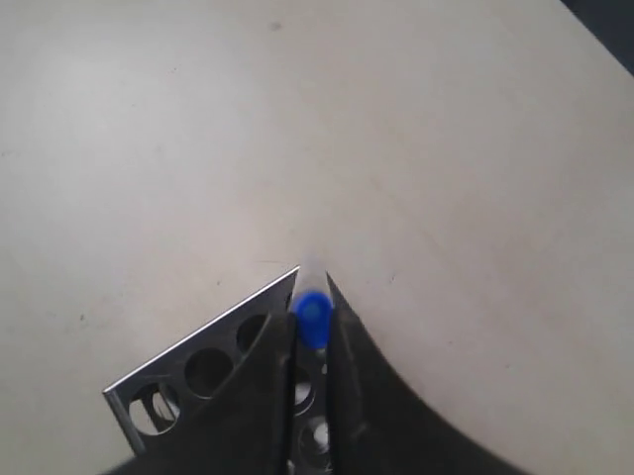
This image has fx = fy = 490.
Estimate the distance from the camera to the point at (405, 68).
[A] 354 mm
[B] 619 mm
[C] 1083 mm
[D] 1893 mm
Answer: [A]
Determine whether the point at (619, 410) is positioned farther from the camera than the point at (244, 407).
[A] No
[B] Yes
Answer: [B]
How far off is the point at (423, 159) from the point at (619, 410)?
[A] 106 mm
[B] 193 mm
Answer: [B]
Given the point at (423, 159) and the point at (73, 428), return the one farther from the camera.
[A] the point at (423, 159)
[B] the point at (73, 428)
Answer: [A]
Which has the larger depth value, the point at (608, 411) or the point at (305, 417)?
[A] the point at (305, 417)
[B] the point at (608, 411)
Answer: [B]
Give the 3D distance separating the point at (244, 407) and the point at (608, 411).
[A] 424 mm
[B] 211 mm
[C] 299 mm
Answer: [C]
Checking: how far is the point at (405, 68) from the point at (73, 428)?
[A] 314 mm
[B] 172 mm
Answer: [A]
